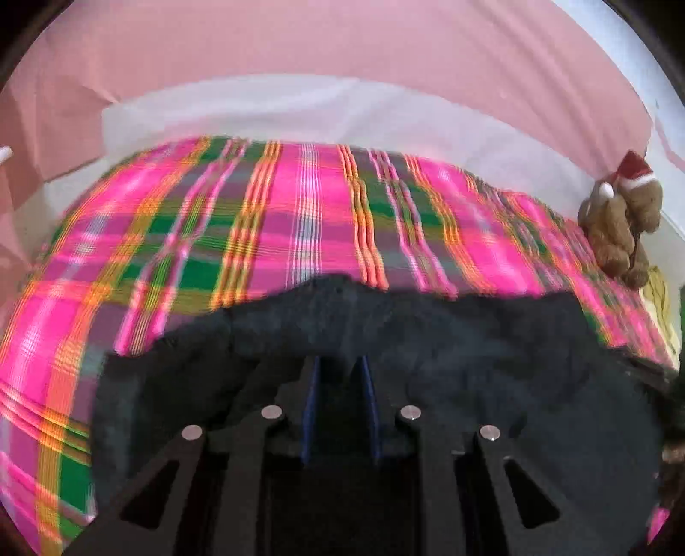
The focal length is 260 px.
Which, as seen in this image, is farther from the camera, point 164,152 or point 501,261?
point 164,152

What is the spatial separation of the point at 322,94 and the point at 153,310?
0.471 m

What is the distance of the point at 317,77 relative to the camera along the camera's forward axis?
1.218 ft

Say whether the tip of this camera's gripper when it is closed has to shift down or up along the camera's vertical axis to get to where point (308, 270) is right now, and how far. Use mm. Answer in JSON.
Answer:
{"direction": "up", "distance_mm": 56}

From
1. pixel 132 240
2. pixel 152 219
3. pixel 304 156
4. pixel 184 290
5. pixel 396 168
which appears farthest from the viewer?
pixel 396 168

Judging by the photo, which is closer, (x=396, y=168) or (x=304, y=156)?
(x=304, y=156)

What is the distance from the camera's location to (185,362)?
118 millimetres

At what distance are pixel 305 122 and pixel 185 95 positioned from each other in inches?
10.59

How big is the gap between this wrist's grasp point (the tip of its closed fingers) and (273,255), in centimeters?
14.6

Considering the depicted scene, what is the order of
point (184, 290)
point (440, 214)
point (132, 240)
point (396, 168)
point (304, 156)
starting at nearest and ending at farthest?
point (184, 290), point (132, 240), point (440, 214), point (304, 156), point (396, 168)

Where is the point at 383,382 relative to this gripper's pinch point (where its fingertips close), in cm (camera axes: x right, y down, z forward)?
(1.7, -0.2, -3.9)

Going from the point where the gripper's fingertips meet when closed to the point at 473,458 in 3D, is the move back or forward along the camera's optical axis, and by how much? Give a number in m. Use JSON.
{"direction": "back", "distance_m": 0.073}

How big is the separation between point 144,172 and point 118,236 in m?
0.168

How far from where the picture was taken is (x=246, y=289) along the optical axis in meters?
0.211

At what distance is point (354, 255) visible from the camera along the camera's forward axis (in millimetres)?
267

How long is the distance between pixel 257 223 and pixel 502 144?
0.590 metres

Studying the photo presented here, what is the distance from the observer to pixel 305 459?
0.060m

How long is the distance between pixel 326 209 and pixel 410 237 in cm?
10.7

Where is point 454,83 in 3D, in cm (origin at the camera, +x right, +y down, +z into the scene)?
(23.8, -43.3, 37.0)

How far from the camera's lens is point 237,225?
0.255 metres

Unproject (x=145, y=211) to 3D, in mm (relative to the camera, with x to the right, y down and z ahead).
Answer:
(-233, -99, 244)

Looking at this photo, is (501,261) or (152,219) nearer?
(152,219)

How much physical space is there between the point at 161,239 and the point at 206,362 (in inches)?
7.15

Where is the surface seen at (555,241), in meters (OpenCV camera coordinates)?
(0.490, -0.119, 0.437)

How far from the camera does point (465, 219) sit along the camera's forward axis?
14.43 inches

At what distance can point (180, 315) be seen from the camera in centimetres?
18.0

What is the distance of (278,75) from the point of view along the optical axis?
0.361 metres
